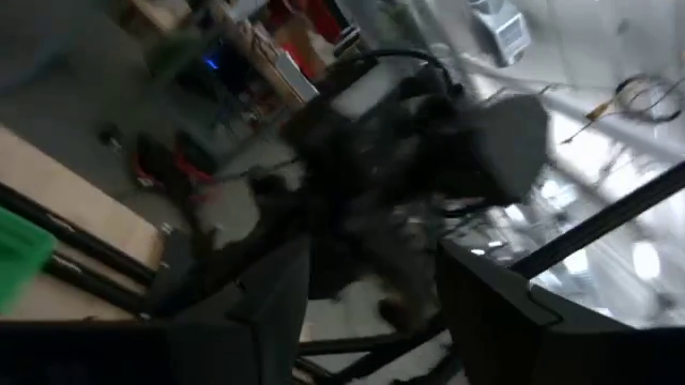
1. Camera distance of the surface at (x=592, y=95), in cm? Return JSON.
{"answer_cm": 301.7}
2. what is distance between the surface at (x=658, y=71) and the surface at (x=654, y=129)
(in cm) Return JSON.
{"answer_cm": 48.1}
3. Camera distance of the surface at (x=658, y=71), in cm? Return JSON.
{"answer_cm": 242.7}
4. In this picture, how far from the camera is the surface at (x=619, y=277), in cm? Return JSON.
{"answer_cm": 321.7}
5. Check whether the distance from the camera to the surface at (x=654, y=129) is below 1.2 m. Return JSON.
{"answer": false}
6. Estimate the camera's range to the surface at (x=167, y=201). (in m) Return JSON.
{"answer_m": 1.965}
